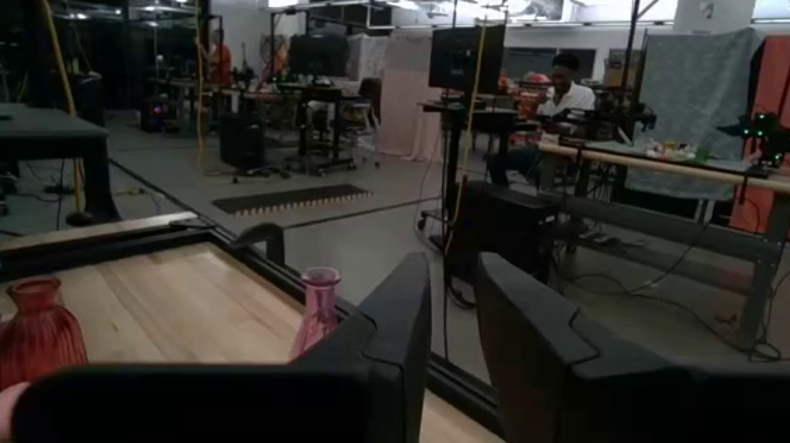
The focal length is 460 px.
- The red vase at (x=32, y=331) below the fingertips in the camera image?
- Yes.
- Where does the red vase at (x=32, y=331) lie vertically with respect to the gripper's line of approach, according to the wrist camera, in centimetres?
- Down: 19.2 centimetres.
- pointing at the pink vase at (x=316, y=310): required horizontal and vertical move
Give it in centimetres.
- Left: 9.1 centimetres, down: 17.2 centimetres.
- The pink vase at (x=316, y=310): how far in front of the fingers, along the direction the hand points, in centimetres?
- 22.7 centimetres.
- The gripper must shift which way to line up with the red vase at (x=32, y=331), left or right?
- Left.
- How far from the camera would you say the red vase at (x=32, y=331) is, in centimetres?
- 38.6 centimetres.
